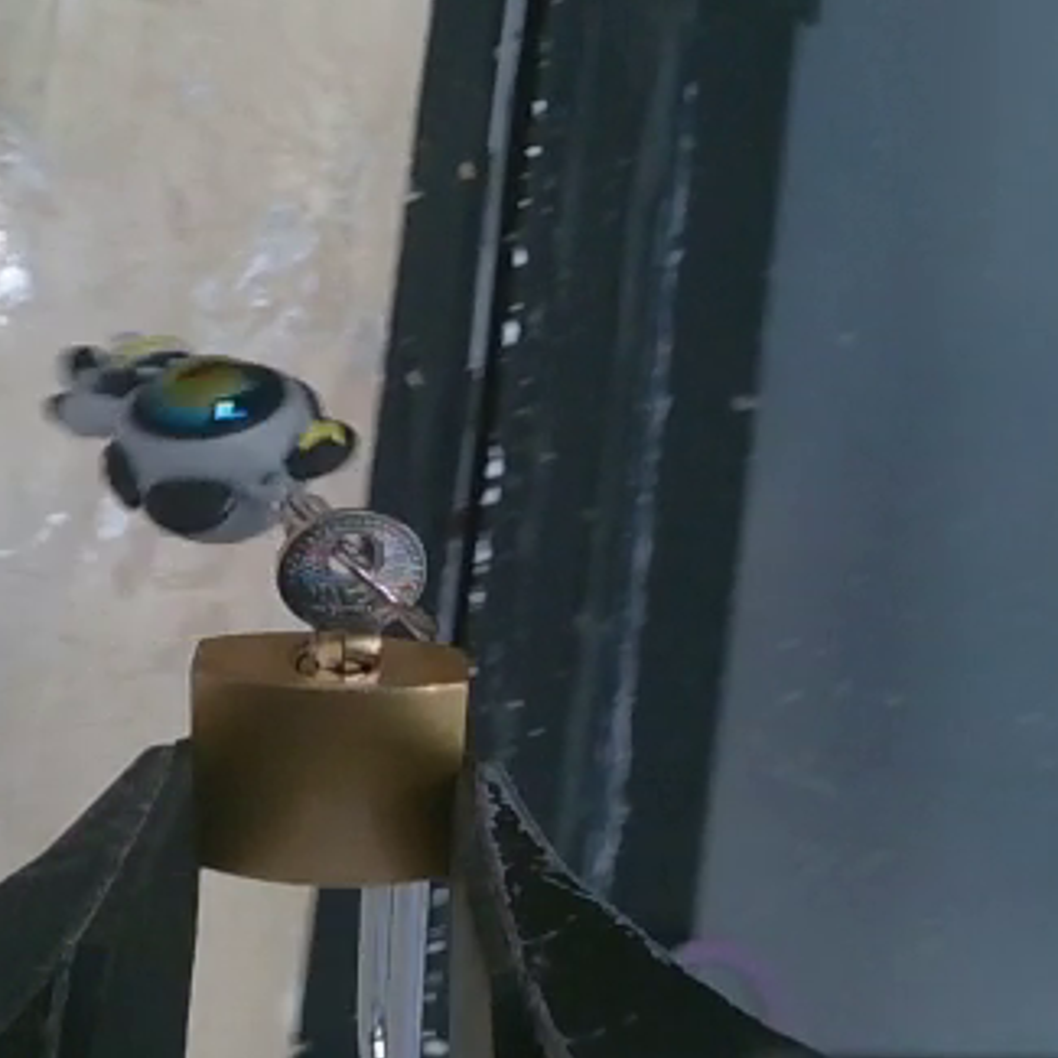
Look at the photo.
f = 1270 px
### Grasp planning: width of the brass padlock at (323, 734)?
2.9cm.

